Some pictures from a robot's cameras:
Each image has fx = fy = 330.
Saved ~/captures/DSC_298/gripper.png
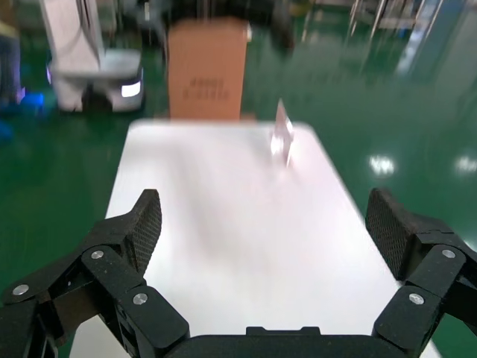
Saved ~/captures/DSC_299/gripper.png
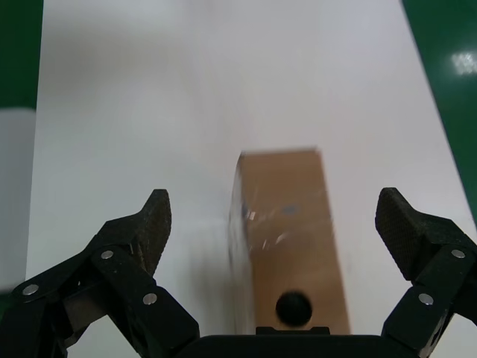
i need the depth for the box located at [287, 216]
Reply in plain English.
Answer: The z-distance from the camera to the box located at [287, 216] is 0.20m.
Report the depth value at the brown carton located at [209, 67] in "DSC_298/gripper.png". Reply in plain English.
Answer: Along the camera's viewing axis, the brown carton located at [209, 67] in "DSC_298/gripper.png" is 1.78m out.
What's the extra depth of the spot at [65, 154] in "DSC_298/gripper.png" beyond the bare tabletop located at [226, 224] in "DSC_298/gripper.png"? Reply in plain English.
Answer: The spot at [65, 154] in "DSC_298/gripper.png" is farther from the camera than the bare tabletop located at [226, 224] in "DSC_298/gripper.png" by 1.39m.
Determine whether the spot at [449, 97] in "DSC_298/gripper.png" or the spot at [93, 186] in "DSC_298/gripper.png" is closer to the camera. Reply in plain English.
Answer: Of the two, the spot at [449, 97] in "DSC_298/gripper.png" and the spot at [93, 186] in "DSC_298/gripper.png", the one nearest the camera is the spot at [93, 186] in "DSC_298/gripper.png".
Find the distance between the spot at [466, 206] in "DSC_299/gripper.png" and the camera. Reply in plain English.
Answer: The distance from the camera to the spot at [466, 206] in "DSC_299/gripper.png" is 0.42m.
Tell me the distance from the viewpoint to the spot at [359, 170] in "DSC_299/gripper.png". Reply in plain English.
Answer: The spot at [359, 170] in "DSC_299/gripper.png" is at a depth of 0.44m.
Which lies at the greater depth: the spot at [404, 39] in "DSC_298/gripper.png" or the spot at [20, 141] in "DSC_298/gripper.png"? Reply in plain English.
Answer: Of the pair the spot at [404, 39] in "DSC_298/gripper.png" and the spot at [20, 141] in "DSC_298/gripper.png", the one farther out is the spot at [404, 39] in "DSC_298/gripper.png".
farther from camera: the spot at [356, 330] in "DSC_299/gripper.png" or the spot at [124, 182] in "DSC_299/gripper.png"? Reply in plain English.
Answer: Seen from the camera, of the spot at [356, 330] in "DSC_299/gripper.png" and the spot at [124, 182] in "DSC_299/gripper.png" the further one is the spot at [124, 182] in "DSC_299/gripper.png".
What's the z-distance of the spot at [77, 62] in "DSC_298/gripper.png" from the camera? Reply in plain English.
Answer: Looking through the camera, the spot at [77, 62] in "DSC_298/gripper.png" is about 2.36m away.
